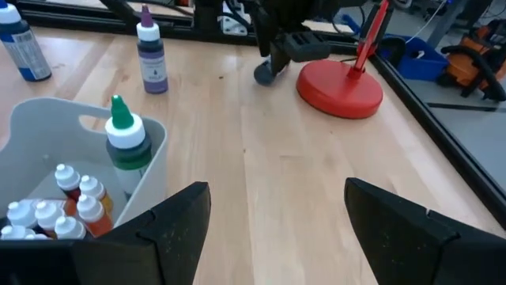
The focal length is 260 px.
Q1. After turning this image a quarter turn counterclockwise, is the purple bottle at [152, 65] below or above the blue bottle at [24, 49]?
A1. above

Q2. Once the photo is flipped top to bottom, which side of the frame holds the blue bottle at [24, 49], left or right?
A2. left

